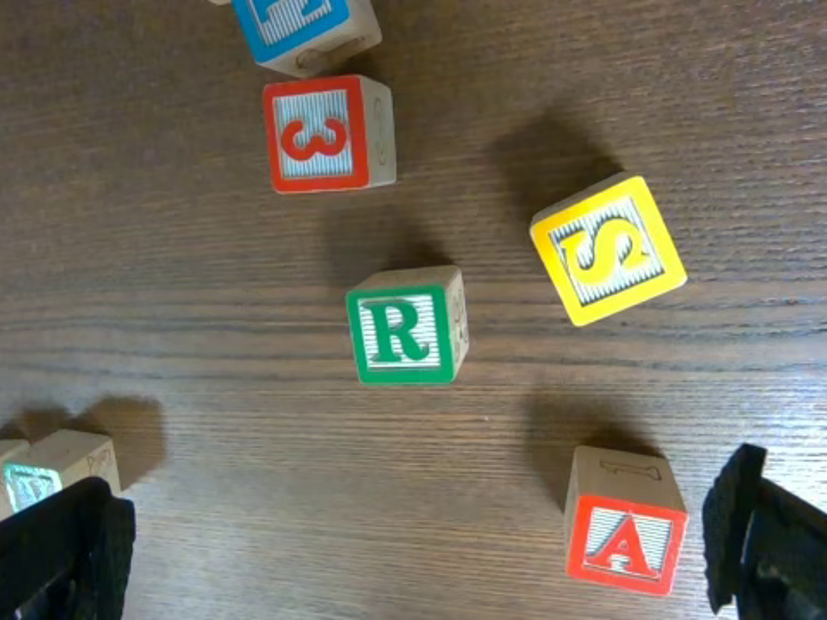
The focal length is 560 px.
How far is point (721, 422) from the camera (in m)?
0.18
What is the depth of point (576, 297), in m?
0.15
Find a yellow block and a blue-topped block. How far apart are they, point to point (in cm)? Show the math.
Yellow block: at (603, 241), depth: about 14.4 cm
Blue-topped block: at (304, 33), depth: about 15.1 cm
Offset across the image: about 9.7 cm
Depth offset = 15.1 - 14.4 = 0.7 cm
Distance = sqrt(offset across the image^2 + depth offset^2) = sqrt(9.7^2 + 0.7^2) = 9.7 cm
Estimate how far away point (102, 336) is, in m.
0.24
